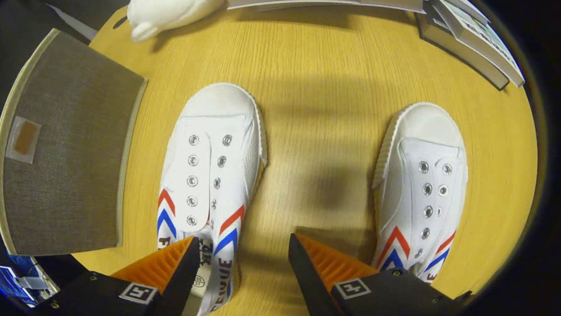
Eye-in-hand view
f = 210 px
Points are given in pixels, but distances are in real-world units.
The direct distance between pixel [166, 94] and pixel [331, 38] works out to 22 centimetres.
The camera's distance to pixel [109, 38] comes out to 31 centimetres.
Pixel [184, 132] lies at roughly 17 centimetres from the camera.
